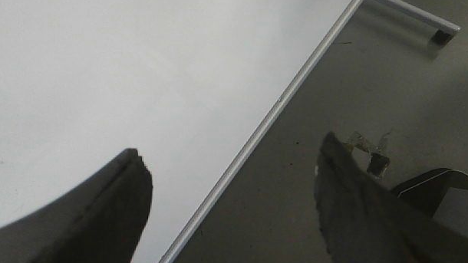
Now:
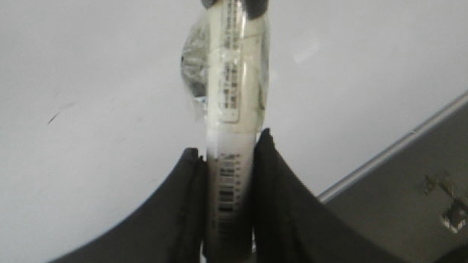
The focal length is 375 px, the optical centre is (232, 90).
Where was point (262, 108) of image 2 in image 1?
moved
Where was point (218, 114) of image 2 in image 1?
moved
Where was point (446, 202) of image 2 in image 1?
[366, 158]
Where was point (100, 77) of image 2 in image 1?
out of view
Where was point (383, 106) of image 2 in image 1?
[242, 84]
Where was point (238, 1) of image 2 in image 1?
out of view
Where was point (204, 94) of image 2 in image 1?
moved
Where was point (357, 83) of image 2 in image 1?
[209, 71]
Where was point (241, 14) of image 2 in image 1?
out of view
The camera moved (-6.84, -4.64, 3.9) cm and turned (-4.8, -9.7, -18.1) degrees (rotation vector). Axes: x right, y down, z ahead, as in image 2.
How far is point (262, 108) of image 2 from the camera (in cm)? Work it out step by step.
Same point in image 1: it moved, so can't triangulate
Depth ≈ 11.4 cm
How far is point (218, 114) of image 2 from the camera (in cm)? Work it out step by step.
Same point in image 1: it moved, so can't triangulate
Depth ≈ 10.6 cm
